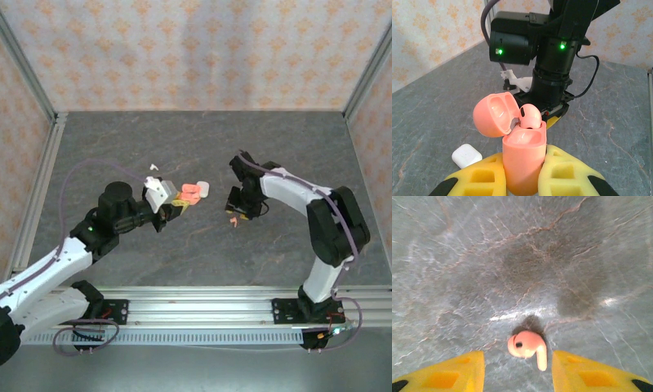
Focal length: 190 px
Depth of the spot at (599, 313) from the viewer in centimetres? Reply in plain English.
In this image, the depth of the spot at (599, 313) is roughly 10.5cm.

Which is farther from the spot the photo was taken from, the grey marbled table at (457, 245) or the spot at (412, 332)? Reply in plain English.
When the grey marbled table at (457, 245) and the spot at (412, 332) are compared by camera distance, the farther is the spot at (412, 332).

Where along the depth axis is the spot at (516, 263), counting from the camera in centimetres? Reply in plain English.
The photo places the spot at (516, 263) at a depth of 10.2cm.

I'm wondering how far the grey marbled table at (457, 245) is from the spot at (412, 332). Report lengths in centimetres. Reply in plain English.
Going straight from the spot at (412, 332) to the grey marbled table at (457, 245) covers 8.6cm.

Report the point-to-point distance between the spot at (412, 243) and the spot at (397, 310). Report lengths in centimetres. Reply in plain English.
distance from the spot at (412, 243) to the spot at (397, 310) is roughly 5.9cm

